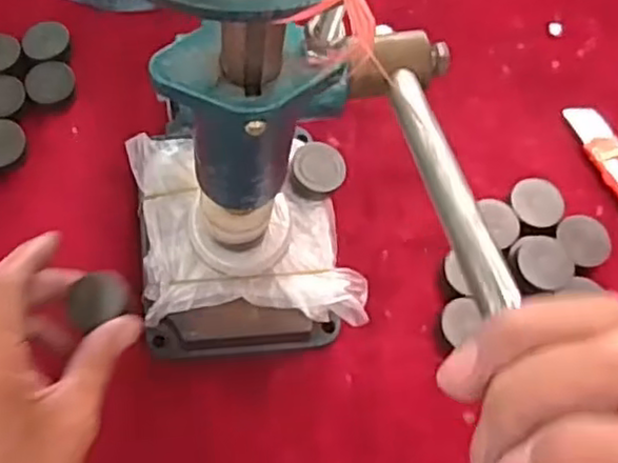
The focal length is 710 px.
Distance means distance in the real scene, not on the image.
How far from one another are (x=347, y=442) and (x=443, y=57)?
22.4 cm

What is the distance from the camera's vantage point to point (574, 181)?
1.632 feet

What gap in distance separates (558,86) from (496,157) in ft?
0.256

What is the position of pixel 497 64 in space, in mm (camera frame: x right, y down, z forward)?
(131, -119, 527)

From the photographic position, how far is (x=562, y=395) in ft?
0.638

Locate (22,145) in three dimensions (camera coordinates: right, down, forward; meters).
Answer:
(-0.189, -0.057, 0.448)

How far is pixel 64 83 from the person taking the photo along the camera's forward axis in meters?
0.468

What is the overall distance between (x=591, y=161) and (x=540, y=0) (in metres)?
0.138

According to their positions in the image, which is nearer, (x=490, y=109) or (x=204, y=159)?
(x=204, y=159)

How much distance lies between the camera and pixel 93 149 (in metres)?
0.465

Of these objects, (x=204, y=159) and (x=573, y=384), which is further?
(x=204, y=159)

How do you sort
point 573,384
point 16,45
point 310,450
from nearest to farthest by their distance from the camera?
point 573,384, point 310,450, point 16,45

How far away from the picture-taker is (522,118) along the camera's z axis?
1.675 feet

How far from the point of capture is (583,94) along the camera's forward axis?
0.525 m

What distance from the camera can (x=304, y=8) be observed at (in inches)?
8.16

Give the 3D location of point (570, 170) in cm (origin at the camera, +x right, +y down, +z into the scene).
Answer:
(16.9, -4.1, 50.0)

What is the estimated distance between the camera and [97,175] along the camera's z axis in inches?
18.10

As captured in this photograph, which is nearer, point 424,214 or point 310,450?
point 310,450

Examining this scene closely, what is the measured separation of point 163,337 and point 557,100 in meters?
0.314

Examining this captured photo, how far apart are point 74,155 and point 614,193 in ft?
1.161

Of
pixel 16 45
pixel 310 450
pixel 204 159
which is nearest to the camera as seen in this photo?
pixel 204 159

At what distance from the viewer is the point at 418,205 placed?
47.9 cm

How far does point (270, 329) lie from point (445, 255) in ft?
0.409
